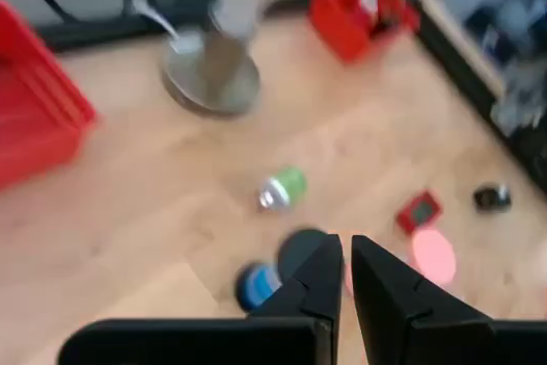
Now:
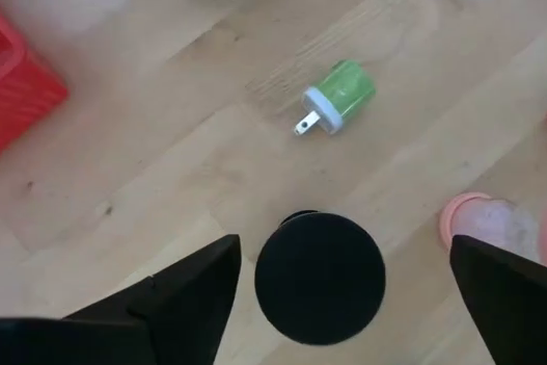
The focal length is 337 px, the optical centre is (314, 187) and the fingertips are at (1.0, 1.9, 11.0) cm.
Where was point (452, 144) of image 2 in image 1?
[349, 224]
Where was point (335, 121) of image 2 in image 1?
[286, 199]
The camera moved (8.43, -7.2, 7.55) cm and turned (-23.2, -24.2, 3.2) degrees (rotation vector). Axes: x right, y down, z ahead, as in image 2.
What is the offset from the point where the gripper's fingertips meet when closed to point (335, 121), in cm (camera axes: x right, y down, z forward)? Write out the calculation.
Match in image 1: (286, 199)
Lens distortion: small
Without the rotation = (286, 199) rotated by (23.2, 24.2, -3.2) degrees = (435, 48)
Disparity in x = 435 - 335 = 100 px
Pixels from centre = 435 - 314 = 121 px
Depth = (focal length * move right - pixels from centre * move ahead) / disparity = (337 * 8.43 - 121 * 7.55) / 100 = (2840.91 - 913.55) / 100 = 1927.36 / 100 = 19.3 cm
Right of the camera = (x - centre x) * depth / focal length = (335 - 314) * 19.3 / 337 = 1.2 cm
Down from the camera = (y - centre y) * depth / focal length = (121 - 187) * 19.3 / 337 = -3.8 cm
Offset = (right, down, depth) - fingertips = (1.2, -3.8, 19.3) - (1.0, 1.9, 11.0) = (0.2, -5.7, 8.3) cm
Would the fingertips close on that exact spot? no
